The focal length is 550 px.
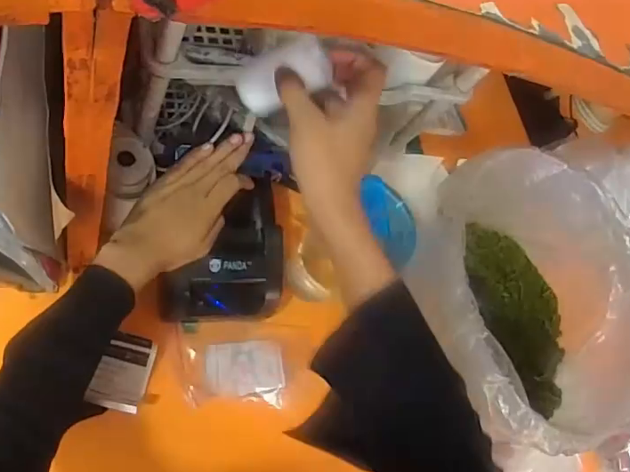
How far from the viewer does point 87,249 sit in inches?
17.72

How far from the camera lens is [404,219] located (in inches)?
19.38

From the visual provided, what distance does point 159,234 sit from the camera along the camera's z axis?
0.42 meters

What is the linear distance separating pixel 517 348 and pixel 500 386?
197 mm

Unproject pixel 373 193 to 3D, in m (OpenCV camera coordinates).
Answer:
(0.052, -0.038, 0.484)

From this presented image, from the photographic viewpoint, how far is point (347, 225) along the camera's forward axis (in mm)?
344

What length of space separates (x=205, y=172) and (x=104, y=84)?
7.85 inches

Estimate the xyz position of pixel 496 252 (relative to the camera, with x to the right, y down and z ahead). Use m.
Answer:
(0.203, 0.012, 0.586)

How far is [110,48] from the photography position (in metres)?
0.23

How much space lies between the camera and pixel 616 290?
1.630 feet

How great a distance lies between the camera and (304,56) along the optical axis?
14.06 inches

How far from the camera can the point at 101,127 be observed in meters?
0.29

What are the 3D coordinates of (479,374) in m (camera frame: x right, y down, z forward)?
(0.117, 0.090, 0.361)

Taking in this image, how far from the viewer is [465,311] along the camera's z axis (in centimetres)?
37.3

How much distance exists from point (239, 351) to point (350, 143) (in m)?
0.27
